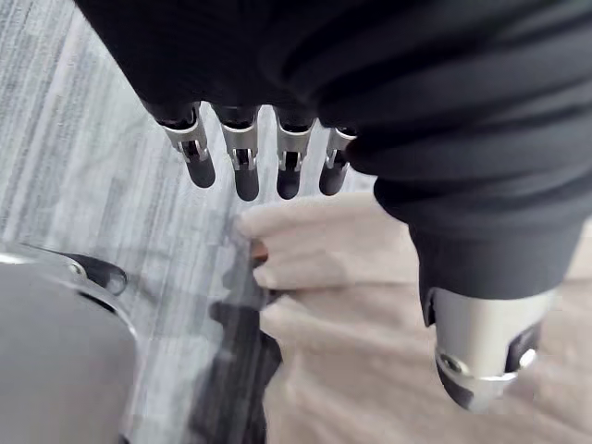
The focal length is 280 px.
Q: Looking at this photo, is the spot at (187, 306) farther from the camera than the spot at (272, 83)?
A: Yes.
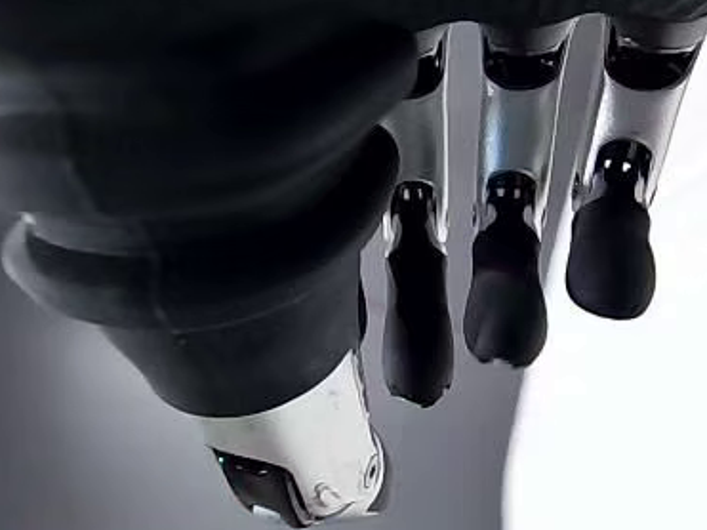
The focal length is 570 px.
Q: Looking at this photo, is the spot at (151, 332) farther from the camera than the spot at (498, 317)?
A: No.
